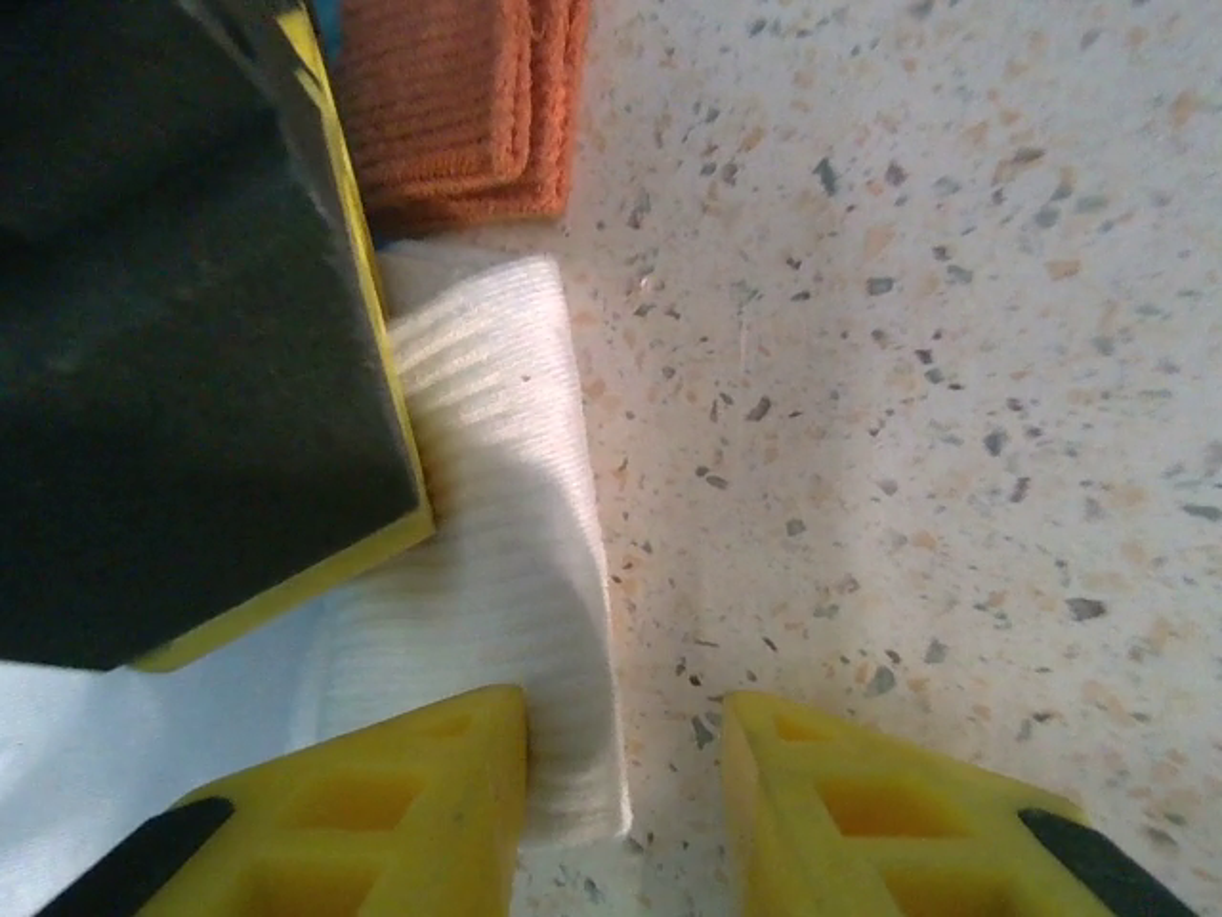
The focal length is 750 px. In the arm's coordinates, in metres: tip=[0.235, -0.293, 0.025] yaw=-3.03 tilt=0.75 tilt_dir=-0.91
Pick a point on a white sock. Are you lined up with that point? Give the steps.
White sock: pixel (516, 574)
Spot straight below the gripper: (666, 711)
Offset right in the image ≈ -0.015 m
Offset up in the image ≈ 0.020 m
Image right, in the arm's axes = (cos(yaw), sin(yaw)) = (cos(-3.03), sin(-3.03)) = (-0.994, -0.111)
Image up, in the arm's axes = (-sin(yaw), cos(yaw)) = (0.111, -0.994)
Move = offset right * image right + offset up * image up = -0.015 * (-0.994, -0.111) + 0.020 * (0.111, -0.994) = (0.017, -0.018) m
New position = tip + move = (0.235, -0.293) + (0.017, -0.018) = (0.252, -0.311) m
Length of the move = sqrt(0.017^2 + (-0.018)^2) = 0.025 m
Lined up (within 0.02 m)? 0.025 >= 0.02, so no
